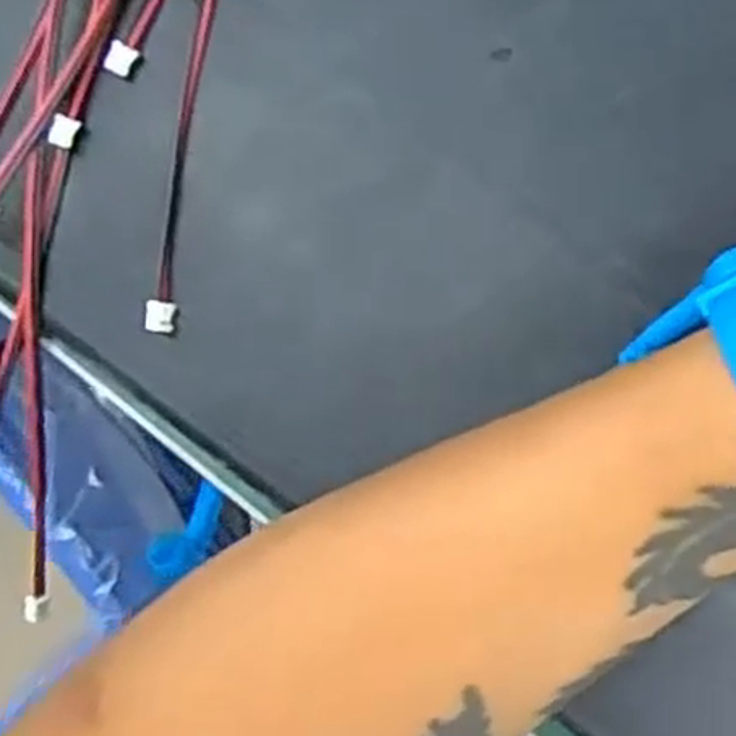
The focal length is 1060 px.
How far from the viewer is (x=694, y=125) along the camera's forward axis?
9.69 inches

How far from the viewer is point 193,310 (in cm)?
26.7

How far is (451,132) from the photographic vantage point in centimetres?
25.8

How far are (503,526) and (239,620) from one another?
0.06 m

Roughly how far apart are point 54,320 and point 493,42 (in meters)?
0.13

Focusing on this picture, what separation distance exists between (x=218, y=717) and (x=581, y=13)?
7.00 inches

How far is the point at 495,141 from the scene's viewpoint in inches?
10.09

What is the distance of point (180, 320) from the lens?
26.6cm

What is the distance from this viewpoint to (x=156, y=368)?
0.877 ft

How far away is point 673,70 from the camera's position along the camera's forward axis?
0.25 meters

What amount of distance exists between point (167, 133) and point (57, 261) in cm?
4.1

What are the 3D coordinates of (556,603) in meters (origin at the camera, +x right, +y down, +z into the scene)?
(0.035, 0.043, 0.197)

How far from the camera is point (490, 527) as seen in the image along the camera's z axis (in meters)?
0.20

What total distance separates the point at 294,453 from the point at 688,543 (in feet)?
0.34

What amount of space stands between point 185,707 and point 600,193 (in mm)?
143

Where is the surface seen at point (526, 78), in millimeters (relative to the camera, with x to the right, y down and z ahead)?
(39, -72, 256)

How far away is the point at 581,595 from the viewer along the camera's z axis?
0.647 feet

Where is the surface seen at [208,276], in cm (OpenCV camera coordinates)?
(-3.8, -2.3, 26.7)
